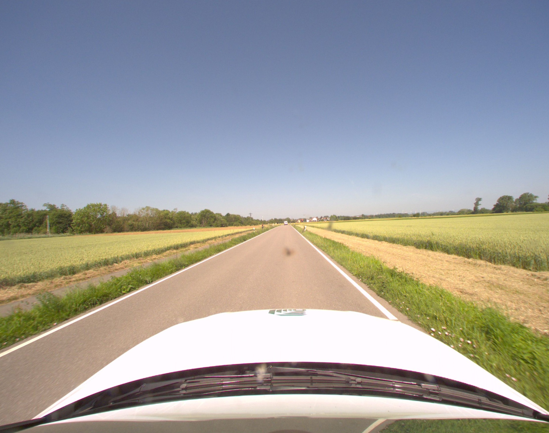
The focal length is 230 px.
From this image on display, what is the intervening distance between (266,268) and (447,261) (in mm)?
8358

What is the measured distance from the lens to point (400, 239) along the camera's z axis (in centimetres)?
1687

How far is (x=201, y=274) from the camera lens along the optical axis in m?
7.60

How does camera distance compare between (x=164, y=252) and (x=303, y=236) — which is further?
(x=303, y=236)

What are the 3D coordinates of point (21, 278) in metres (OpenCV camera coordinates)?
(-9.06, 2.20, 8.61)

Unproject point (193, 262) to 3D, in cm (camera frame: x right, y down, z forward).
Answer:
(-351, 197, 1017)

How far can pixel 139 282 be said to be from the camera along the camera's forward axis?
21.8 ft

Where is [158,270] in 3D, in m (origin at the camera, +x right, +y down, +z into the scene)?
(-3.89, 1.80, 7.92)

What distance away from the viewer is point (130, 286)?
241 inches

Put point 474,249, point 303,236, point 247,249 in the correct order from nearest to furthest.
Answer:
point 474,249 → point 247,249 → point 303,236

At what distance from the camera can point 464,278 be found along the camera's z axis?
280 inches

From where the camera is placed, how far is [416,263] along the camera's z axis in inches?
372

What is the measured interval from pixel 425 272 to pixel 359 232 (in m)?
18.6

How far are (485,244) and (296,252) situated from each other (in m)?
8.72

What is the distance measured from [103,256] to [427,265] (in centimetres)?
1635

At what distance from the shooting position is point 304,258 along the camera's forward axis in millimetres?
9606

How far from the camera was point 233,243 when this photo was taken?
61.1 feet

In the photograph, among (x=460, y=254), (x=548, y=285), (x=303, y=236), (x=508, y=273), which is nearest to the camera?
(x=548, y=285)

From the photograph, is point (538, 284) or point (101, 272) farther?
point (101, 272)

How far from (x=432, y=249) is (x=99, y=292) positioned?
15047 millimetres

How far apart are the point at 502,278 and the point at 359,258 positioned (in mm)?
4399

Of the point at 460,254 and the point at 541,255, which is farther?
the point at 460,254

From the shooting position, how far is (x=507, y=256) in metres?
8.69
